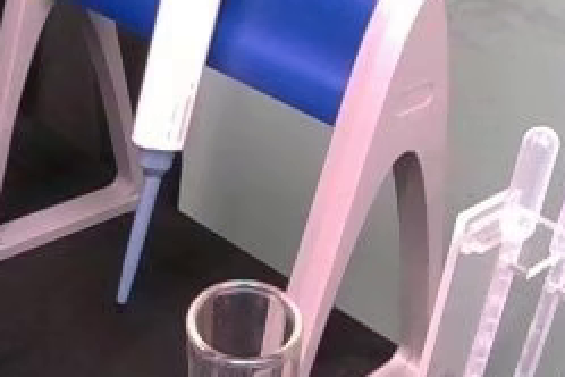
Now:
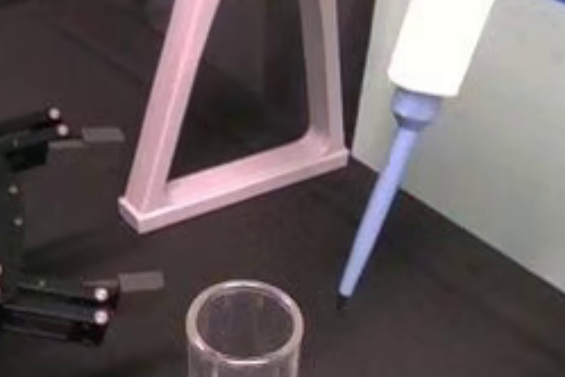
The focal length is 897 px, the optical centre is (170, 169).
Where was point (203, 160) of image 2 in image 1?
[27, 206]
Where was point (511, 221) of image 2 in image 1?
hidden
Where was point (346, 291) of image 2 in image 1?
[121, 300]
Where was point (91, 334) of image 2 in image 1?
out of view
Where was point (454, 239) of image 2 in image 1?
[232, 258]
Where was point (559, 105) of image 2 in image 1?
hidden
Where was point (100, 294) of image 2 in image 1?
out of view
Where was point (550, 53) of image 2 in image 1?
hidden
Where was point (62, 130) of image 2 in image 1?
out of view
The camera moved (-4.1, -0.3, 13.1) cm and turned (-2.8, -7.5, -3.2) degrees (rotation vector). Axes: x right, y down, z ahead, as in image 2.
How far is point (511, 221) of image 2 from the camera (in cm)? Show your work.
Same point in image 1: hidden, so can't triangulate
Estimated depth ≈ 89.2 cm
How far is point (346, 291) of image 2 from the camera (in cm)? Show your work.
Same point in image 1: (121, 300)
Lens distortion: small
With the camera's turn undone = (121, 300) rotated by (2.8, 7.5, 3.2) degrees = (233, 256)
Disparity in x = 233 - 346 = -113 px
Pixels from centre = 233 - 170 = 63 px
Depth = (focal length * move right - pixels from centre * move ahead) / disparity = (897 * (-4.1) - 63 * 13.1) / (-113) = (-3677.7 - 825.3) / (-113) = -4503 / (-113) = 39.8 cm
